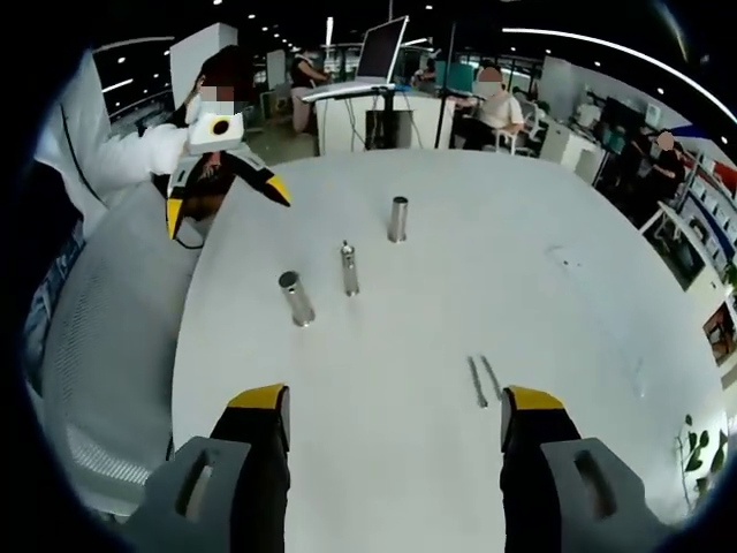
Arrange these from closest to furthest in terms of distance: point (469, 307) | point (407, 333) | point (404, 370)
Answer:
point (404, 370) < point (407, 333) < point (469, 307)

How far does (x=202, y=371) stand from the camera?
202 millimetres

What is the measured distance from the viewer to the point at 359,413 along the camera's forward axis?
0.193 m

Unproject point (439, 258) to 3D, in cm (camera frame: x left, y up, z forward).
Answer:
(-7.6, 3.2, 32.0)

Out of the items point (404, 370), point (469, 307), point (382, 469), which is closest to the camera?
point (382, 469)

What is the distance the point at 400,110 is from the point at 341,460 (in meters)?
2.225

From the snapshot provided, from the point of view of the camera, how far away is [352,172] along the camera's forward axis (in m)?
0.487

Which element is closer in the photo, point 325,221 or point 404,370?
point 404,370

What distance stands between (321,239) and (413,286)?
0.149m

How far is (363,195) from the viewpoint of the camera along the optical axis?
0.423 m

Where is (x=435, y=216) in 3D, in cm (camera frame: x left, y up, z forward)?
(-8.8, 10.9, 38.6)

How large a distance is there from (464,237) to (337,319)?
0.731ft

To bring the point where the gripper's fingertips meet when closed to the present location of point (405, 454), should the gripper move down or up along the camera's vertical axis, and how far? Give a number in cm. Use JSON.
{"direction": "down", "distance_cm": 8.3}

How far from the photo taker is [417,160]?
1.789ft

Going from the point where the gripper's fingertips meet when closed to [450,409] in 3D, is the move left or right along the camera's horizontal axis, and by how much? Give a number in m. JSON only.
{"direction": "right", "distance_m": 0.058}

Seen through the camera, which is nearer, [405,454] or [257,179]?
[405,454]

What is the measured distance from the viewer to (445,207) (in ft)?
1.326

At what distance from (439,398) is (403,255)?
18.7cm

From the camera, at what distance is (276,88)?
10.249 feet

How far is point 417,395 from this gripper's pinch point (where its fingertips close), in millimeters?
93

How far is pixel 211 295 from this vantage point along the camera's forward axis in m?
0.268

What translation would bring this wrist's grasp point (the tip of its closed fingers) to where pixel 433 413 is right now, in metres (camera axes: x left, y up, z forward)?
(-0.042, -0.055, 0.068)

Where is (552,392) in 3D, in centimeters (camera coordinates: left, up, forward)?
(-18.2, -11.8, 19.7)

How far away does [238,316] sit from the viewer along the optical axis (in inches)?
9.89

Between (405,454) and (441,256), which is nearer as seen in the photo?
(405,454)

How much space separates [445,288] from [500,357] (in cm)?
10.5

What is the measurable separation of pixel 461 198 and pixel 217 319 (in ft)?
1.456
